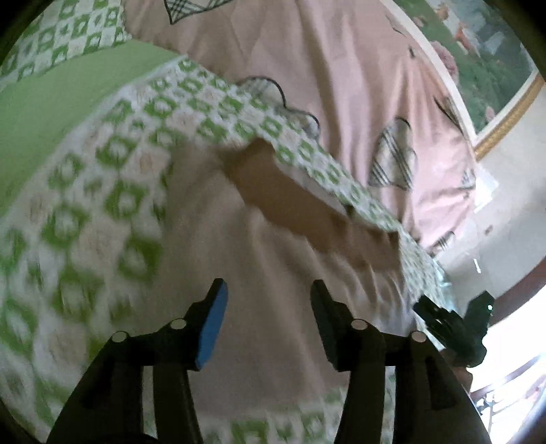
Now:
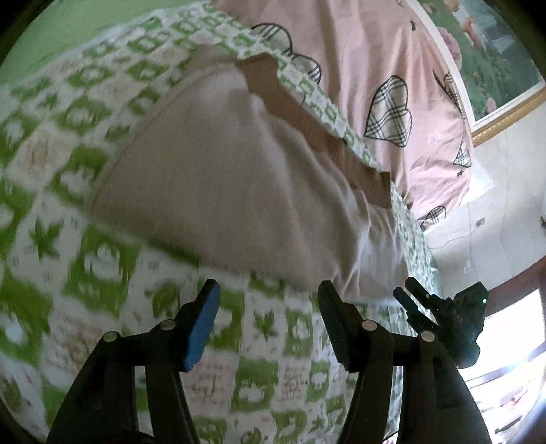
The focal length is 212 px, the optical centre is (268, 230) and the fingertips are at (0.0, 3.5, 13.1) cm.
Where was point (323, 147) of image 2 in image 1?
[329, 240]
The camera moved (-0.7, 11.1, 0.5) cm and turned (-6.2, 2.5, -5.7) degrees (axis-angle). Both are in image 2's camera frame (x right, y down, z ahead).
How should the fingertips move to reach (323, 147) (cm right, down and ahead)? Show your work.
In image 1: (329, 240)
Lens distortion: too large to triangulate
Depth by eye ≈ 30.3 cm
Right of the camera ≈ 8.5 cm
Down from the camera ≈ -13.0 cm
Offset = (right, down, depth) − fingertips = (8.5, -13.0, 30.3) − (0.0, 3.5, 13.1) = (8.5, -16.5, 17.2) cm
Would closing now pinch that exact spot? no
